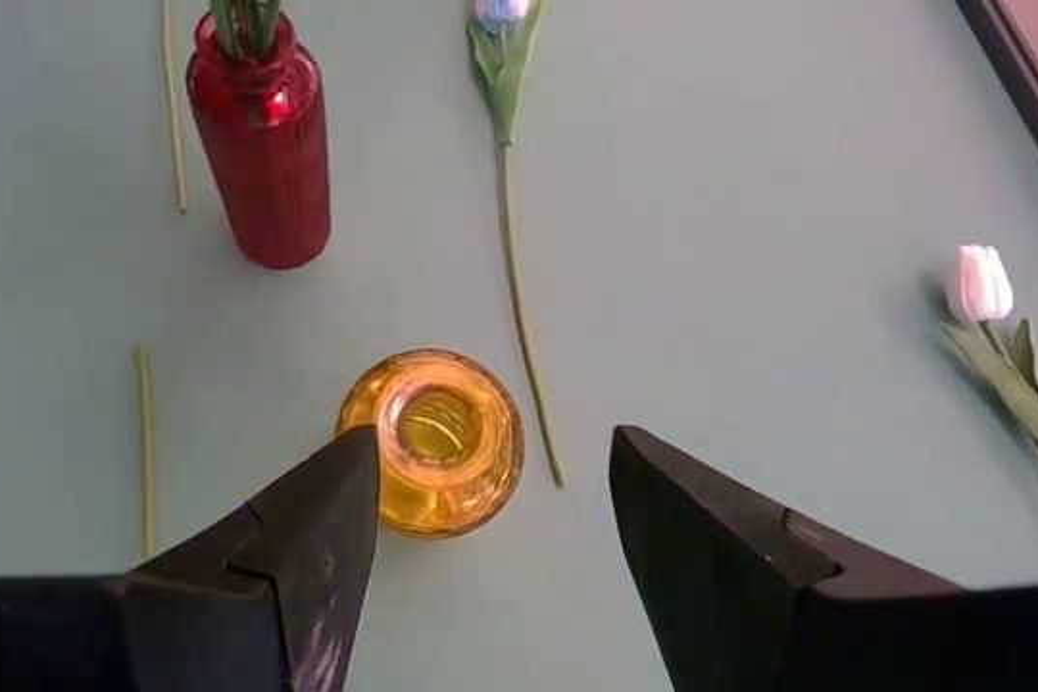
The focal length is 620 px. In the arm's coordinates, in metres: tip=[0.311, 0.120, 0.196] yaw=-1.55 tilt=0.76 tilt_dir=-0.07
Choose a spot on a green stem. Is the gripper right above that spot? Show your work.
Green stem: at (506, 189)
Going straight down, the gripper lands at: (442, 527)
Offset right in the image ≈ 0.046 m
Offset up in the image ≈ 0.206 m
Image right, in the arm's axes = (cos(yaw), sin(yaw)) = (cos(-1.55), sin(-1.55)) = (0.021, -1.000)
Image up, in the arm's axes = (-sin(yaw), cos(yaw)) = (1.000, 0.021)
Move = offset right × image right + offset up × image up = 0.046 × (0.021, -1.000) + 0.206 × (1.000, 0.021) = (0.207, -0.042) m
New position = tip + move = (0.311, 0.120) + (0.207, -0.042) = (0.518, 0.078) m
Length of the move = √(0.207² + (-0.042)²) = 0.211 m
Lined up (within 0.02 m)? 0.211 ≥ 0.02, so no
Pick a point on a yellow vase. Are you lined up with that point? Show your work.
Yellow vase: at (439, 406)
Going straight down, the gripper lands at: (442, 527)
Offset right in the image ≈ -0.001 m
Offset up in the image ≈ 0.042 m
Image right, in the arm's axes = (cos(yaw), sin(yaw)) = (cos(-1.55), sin(-1.55)) = (0.021, -1.000)
Image up, in the arm's axes = (-sin(yaw), cos(yaw)) = (1.000, 0.021)
Move = offset right × image right + offset up × image up = -0.001 × (0.021, -1.000) + 0.042 × (1.000, 0.021) = (0.042, 0.002) m
New position = tip + move = (0.311, 0.120) + (0.042, 0.002) = (0.353, 0.122) m
Length of the move = √(0.042² + 0.002²) = 0.042 m
Lined up (within 0.02 m)? 0.042 ≥ 0.02, so no
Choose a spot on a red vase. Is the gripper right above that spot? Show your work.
Red vase: at (254, 97)
Going straight down, the gripper lands at: (442, 527)
Offset right in the image ≈ -0.073 m
Offset up in the image ≈ 0.151 m
Image right, in the arm's axes = (cos(yaw), sin(yaw)) = (cos(-1.55), sin(-1.55)) = (0.021, -1.000)
Image up, in the arm's axes = (-sin(yaw), cos(yaw)) = (1.000, 0.021)
Move = offset right × image right + offset up × image up = -0.073 × (0.021, -1.000) + 0.151 × (1.000, 0.021) = (0.149, 0.076) m
New position = tip + move = (0.311, 0.120) + (0.149, 0.076) = (0.460, 0.196) m
Length of the move = √(0.149² + 0.076²) = 0.167 m
Lined up (within 0.02 m)? 0.167 ≥ 0.02, so no
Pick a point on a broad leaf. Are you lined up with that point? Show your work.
Broad leaf: at (1019, 396)
Going straight down, the gripper lands at: (442, 527)
Offset right in the image ≈ 0.343 m
Offset up in the image ≈ 0.086 m
Image right, in the arm's axes = (cos(yaw), sin(yaw)) = (cos(-1.55), sin(-1.55)) = (0.021, -1.000)
Image up, in the arm's axes = (-sin(yaw), cos(yaw)) = (1.000, 0.021)
Move = offset right × image right + offset up × image up = 0.343 × (0.021, -1.000) + 0.086 × (1.000, 0.021) = (0.093, -0.341) m
New position = tip + move = (0.311, 0.120) + (0.093, -0.341) = (0.404, -0.221) m
Length of the move = √(0.093² + (-0.341)²) = 0.353 m
Lined up (within 0.02 m)? 0.353 ≥ 0.02, so no
